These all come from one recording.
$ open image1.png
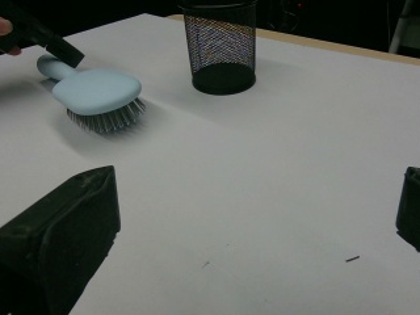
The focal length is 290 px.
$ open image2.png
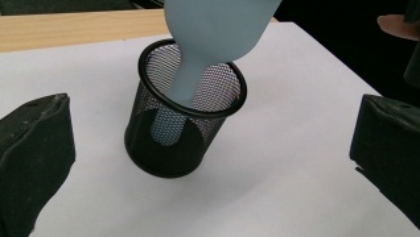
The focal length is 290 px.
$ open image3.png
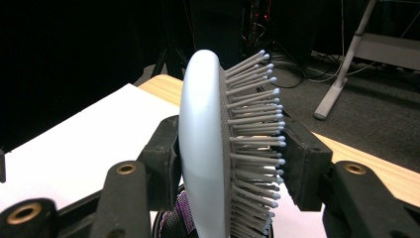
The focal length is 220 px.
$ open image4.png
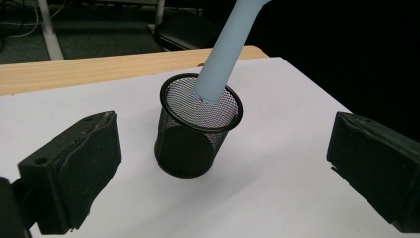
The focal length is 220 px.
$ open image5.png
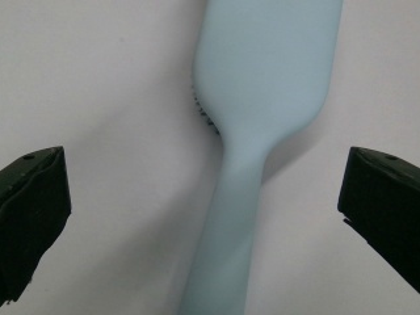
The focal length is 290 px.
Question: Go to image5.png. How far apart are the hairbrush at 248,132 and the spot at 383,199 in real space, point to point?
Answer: My estimate is 7.6cm.

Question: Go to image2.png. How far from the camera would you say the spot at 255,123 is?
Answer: Looks like 36.4cm.

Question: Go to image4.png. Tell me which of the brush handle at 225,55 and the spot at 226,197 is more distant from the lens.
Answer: Probably the spot at 226,197.

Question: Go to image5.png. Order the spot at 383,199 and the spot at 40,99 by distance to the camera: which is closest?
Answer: The spot at 383,199, by the look of it.

